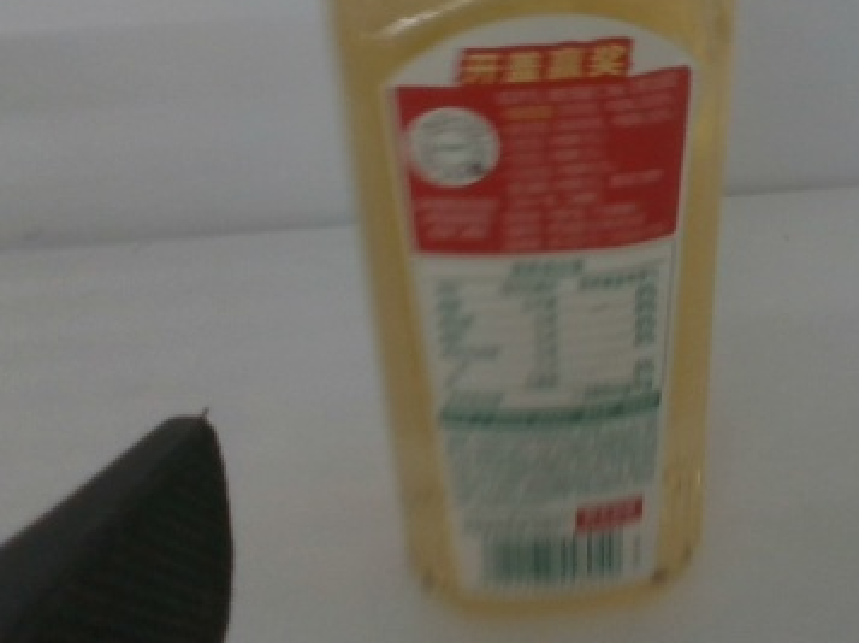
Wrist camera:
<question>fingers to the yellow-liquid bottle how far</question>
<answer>My estimate: 0.070 m.</answer>
